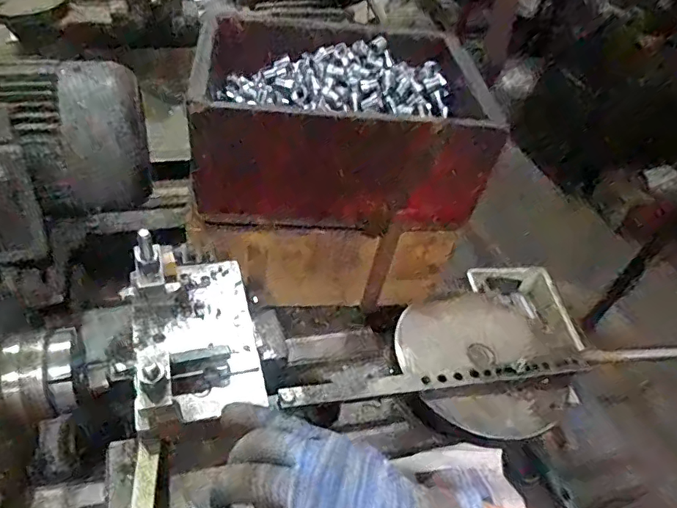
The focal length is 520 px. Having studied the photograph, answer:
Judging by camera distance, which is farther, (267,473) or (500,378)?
(500,378)

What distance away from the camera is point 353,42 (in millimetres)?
725

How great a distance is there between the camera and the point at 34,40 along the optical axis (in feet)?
3.740

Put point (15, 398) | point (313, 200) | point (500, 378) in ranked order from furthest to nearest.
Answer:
1. point (313, 200)
2. point (500, 378)
3. point (15, 398)

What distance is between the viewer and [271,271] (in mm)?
694

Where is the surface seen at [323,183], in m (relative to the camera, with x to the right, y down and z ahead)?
(-0.020, -0.084, 0.617)

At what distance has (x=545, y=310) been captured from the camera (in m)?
0.794

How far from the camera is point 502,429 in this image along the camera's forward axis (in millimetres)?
525

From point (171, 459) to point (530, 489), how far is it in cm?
43.1

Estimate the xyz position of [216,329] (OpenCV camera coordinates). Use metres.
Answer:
(-0.120, 0.074, 0.490)

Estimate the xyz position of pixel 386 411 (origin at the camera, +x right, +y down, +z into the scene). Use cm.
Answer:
(5.0, 16.9, 55.2)

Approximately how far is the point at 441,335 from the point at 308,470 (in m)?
0.360

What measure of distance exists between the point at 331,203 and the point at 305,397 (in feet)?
0.812

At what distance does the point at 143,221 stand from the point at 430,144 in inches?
21.67

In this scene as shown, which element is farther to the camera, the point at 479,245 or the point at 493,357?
the point at 479,245

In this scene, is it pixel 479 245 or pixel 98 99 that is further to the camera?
pixel 479 245

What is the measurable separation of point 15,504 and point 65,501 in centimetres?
4.1

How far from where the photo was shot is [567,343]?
773mm

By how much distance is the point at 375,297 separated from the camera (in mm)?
772

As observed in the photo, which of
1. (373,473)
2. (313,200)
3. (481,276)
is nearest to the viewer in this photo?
(373,473)

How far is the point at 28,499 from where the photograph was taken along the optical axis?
416 millimetres

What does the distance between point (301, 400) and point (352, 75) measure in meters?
0.404

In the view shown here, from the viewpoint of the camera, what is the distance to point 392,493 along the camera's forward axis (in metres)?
0.255
